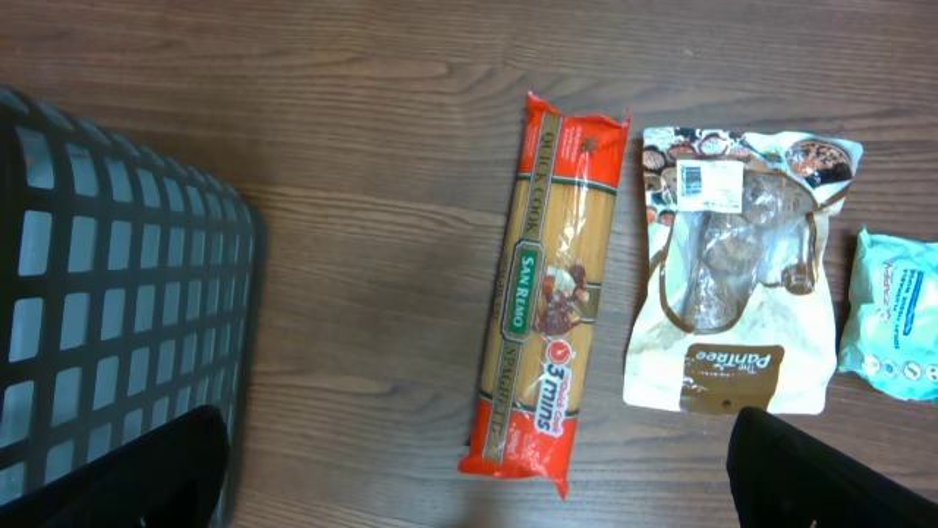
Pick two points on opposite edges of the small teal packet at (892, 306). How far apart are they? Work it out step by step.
Actual size ≈ 12.0 cm
Endpoints: (887, 394), (897, 237)
Size in the image = √((897 − 887)² + (394 − 237)²) = 157 px
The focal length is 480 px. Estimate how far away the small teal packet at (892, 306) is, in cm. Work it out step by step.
Depth = focal length × actual size / size in the image = 480 × 12.0 / 157 = 36.7 cm
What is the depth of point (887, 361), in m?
0.352
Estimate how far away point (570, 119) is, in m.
0.365
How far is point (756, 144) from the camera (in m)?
0.359
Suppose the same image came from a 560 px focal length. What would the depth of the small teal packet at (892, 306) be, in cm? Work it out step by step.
Depth = focal length × actual size / size in the image = 560 × 12.0 / 157 = 42.8 cm
